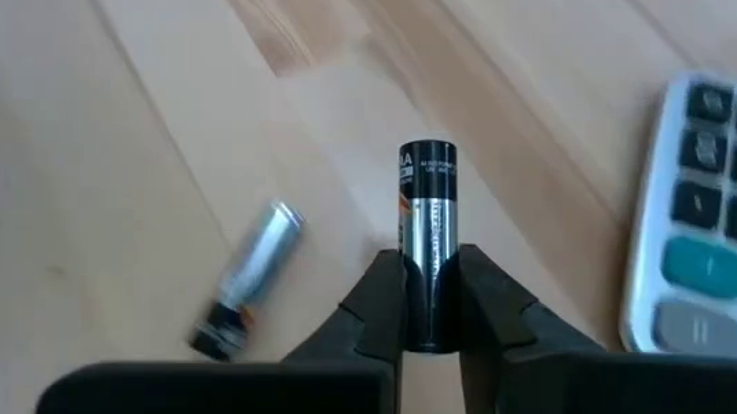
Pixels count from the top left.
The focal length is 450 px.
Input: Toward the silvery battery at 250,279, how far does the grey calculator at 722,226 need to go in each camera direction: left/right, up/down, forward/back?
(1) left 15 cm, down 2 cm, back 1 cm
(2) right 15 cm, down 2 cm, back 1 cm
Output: 1
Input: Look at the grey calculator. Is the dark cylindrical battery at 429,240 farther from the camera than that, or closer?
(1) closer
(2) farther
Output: 1
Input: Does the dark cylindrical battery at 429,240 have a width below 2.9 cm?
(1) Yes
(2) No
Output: 1
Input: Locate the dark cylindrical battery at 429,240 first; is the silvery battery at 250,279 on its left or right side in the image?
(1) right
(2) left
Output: 2
